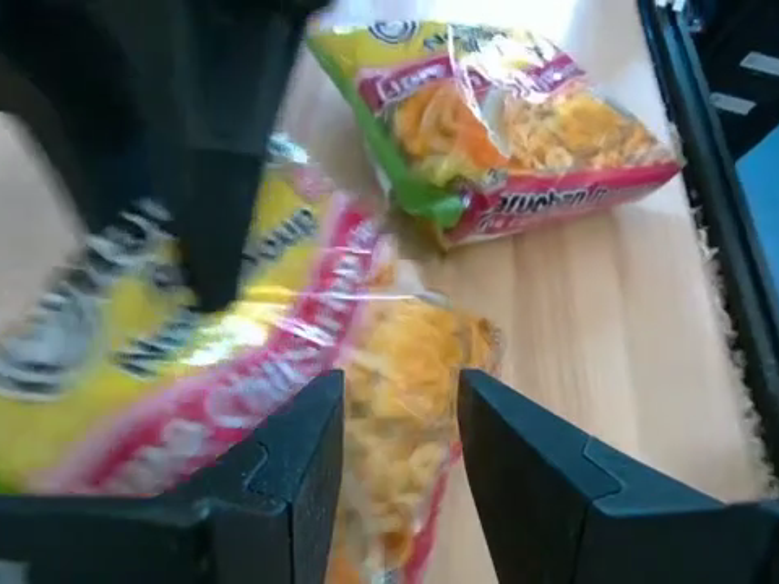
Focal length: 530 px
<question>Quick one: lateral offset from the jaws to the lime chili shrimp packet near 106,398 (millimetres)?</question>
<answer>left 56</answer>
